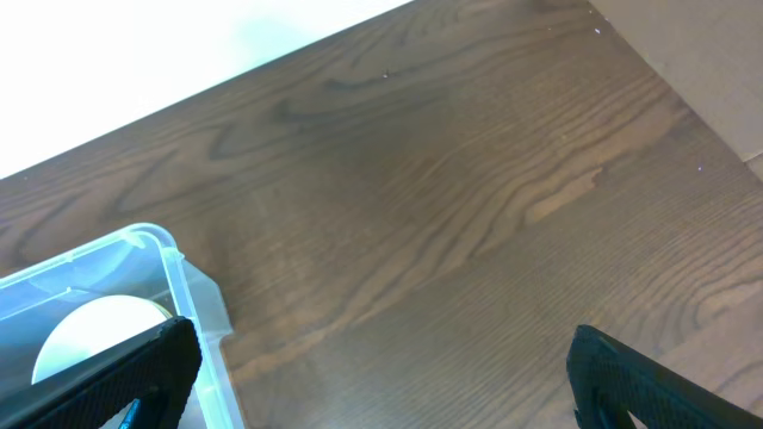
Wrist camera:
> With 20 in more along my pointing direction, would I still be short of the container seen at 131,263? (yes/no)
no
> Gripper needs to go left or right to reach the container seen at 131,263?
left
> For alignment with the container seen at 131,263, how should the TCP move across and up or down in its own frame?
8.2 in to the left and 4.0 in down
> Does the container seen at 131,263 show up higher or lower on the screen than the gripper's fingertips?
higher
